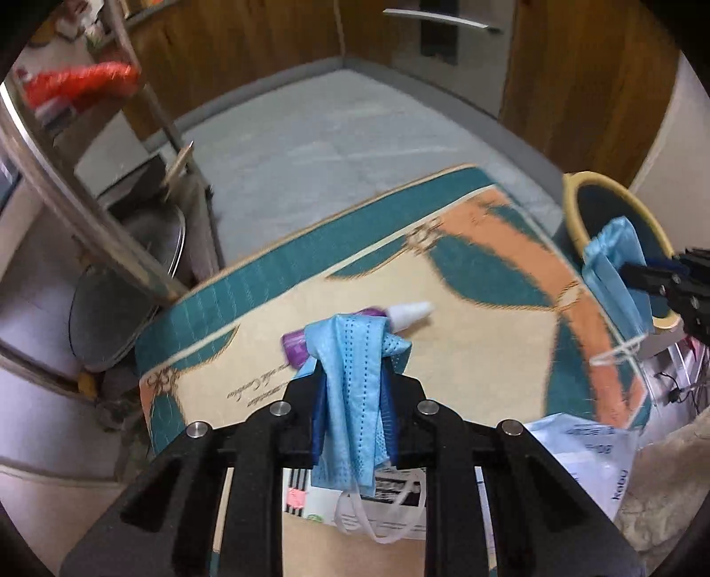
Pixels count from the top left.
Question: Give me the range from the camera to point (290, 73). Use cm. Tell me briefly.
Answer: In this image, the depth of point (290, 73) is roughly 109.8 cm.

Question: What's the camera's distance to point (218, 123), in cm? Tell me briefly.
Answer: The z-distance from the camera to point (218, 123) is 102.9 cm.

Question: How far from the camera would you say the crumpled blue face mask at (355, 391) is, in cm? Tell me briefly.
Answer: The distance between the lens and the crumpled blue face mask at (355, 391) is 9.8 cm.

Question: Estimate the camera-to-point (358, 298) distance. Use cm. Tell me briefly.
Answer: The distance from the camera to point (358, 298) is 25.6 cm.

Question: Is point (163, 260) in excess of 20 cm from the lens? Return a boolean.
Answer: true

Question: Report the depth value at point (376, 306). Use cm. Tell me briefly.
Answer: Measured from the camera, point (376, 306) is 25.0 cm away.

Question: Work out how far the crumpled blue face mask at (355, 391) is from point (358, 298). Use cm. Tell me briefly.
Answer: The 3D distance between the crumpled blue face mask at (355, 391) and point (358, 298) comes to 16.1 cm.

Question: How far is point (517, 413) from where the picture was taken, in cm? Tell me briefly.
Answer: The camera sees point (517, 413) at a depth of 18.6 cm.

